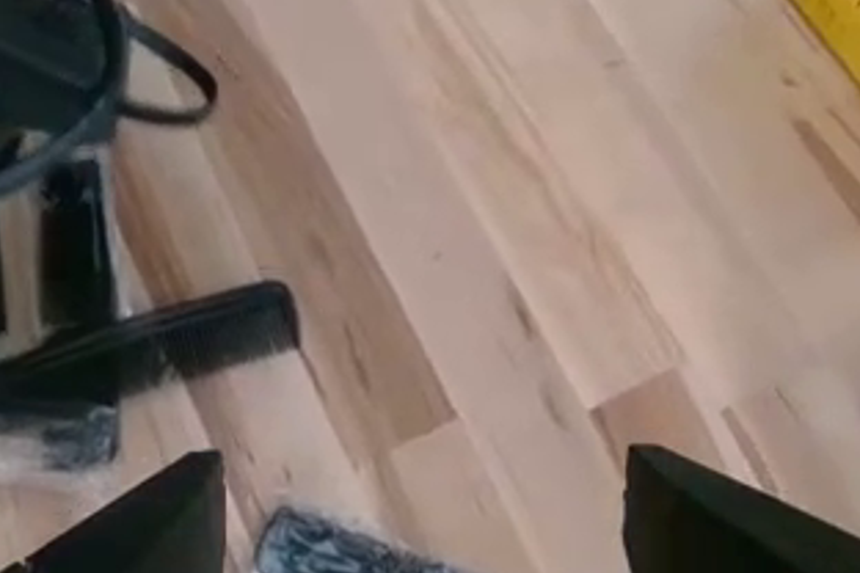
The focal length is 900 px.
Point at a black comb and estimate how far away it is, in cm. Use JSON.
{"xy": [221, 329], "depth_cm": 34.5}
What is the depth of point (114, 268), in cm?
35.6
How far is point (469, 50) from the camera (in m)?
0.380
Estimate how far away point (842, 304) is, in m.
0.342
